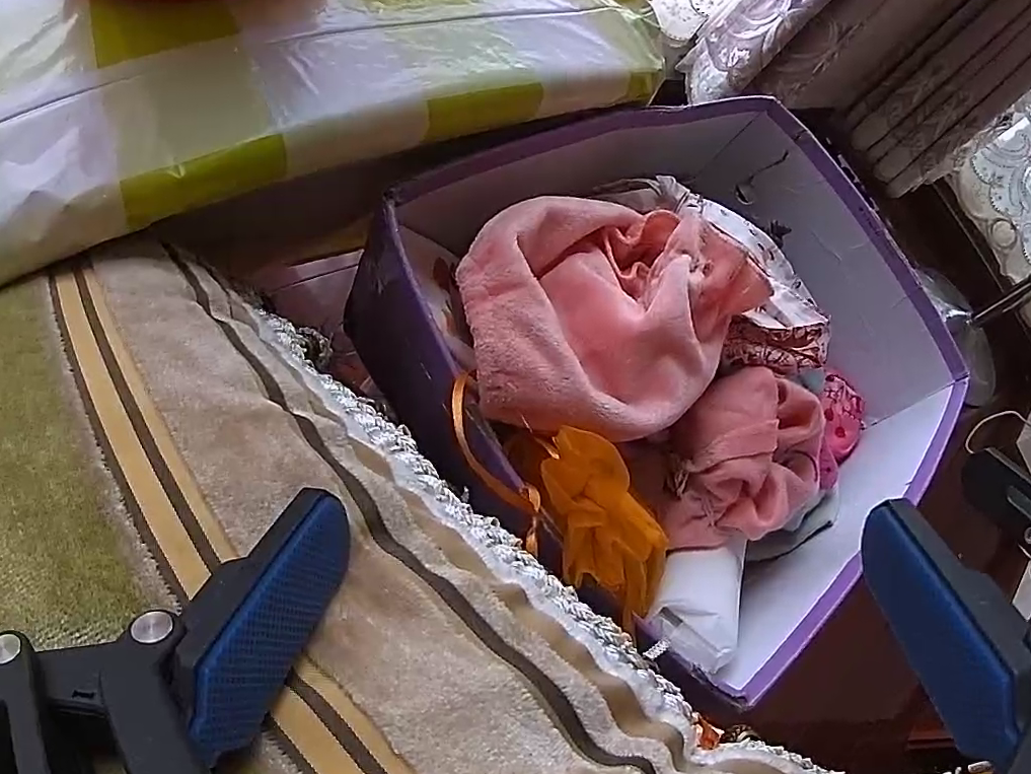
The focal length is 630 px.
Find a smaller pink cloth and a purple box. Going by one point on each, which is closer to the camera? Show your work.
Smaller pink cloth: pixel (746, 446), depth ≈ 27.1 cm
Purple box: pixel (893, 350), depth ≈ 41.0 cm
Comparison: 27.1 < 41.0
Closer: smaller pink cloth
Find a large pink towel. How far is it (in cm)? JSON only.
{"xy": [600, 308], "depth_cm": 22.6}
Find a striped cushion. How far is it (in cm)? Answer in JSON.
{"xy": [109, 501], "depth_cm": 7.7}
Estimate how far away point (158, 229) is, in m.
0.16
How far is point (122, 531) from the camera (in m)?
0.07
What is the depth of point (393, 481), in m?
0.12
